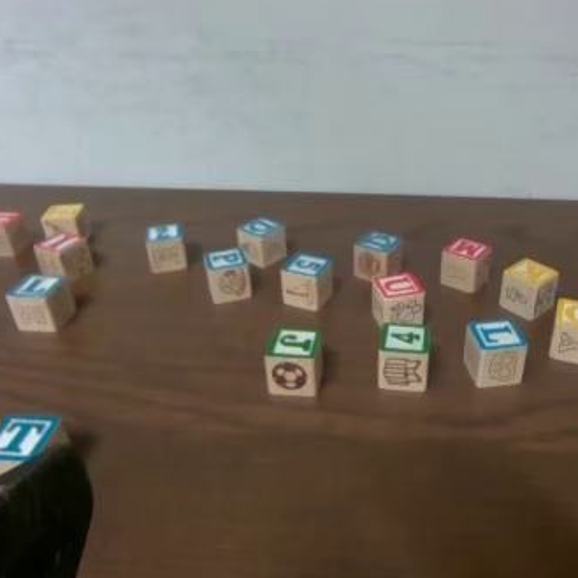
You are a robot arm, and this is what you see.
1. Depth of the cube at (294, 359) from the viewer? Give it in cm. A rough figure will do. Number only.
34
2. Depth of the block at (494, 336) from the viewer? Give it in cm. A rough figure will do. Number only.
36
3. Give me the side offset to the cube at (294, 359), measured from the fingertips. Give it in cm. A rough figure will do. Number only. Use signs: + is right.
-4
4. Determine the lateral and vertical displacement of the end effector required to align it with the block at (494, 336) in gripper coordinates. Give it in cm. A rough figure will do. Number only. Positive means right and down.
(8, 11)
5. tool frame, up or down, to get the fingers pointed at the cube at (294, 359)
down
